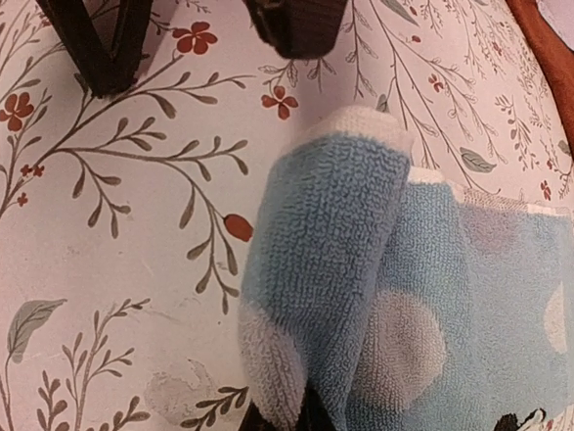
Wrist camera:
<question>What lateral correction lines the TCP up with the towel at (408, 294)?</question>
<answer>right: 4.5 centimeters</answer>
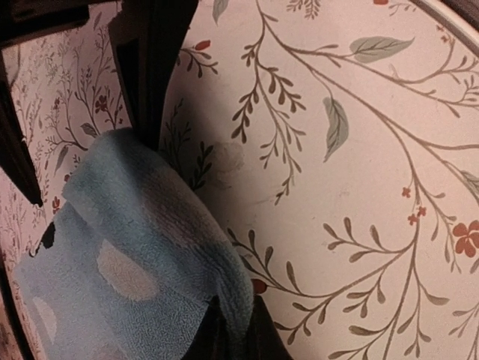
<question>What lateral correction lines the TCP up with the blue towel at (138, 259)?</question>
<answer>left: 4.6 centimeters</answer>
